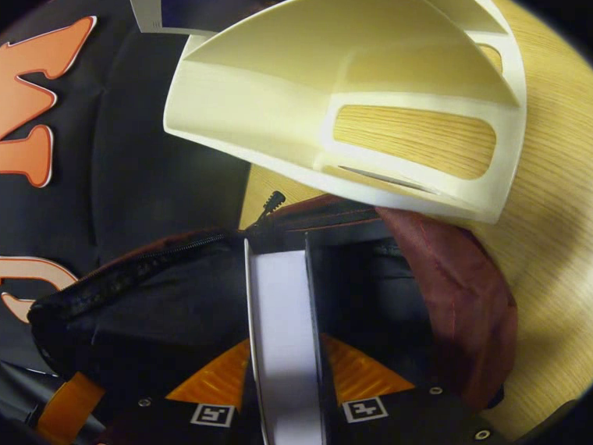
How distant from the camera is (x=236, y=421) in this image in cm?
5.4

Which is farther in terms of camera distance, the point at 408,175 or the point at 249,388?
the point at 408,175

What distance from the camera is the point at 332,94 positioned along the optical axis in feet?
0.847

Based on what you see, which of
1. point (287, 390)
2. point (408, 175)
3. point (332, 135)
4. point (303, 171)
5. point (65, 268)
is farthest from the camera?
point (65, 268)

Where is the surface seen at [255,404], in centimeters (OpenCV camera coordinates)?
(-1.3, 7.5, 6.9)

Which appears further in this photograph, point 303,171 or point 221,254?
point 221,254

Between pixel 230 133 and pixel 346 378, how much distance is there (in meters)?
0.231

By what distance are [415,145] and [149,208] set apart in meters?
0.449

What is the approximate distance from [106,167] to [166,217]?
0.168 metres

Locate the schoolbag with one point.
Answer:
(463, 304)

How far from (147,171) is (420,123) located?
1.387 ft

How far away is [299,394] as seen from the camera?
96mm

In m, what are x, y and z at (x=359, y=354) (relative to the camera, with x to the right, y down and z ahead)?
(0.031, 0.070, 0.104)

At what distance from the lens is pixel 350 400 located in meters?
0.068

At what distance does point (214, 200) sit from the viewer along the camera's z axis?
504mm

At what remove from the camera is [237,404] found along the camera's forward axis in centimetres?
6.7

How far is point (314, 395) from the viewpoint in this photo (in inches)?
3.75

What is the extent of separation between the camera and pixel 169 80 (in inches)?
12.87
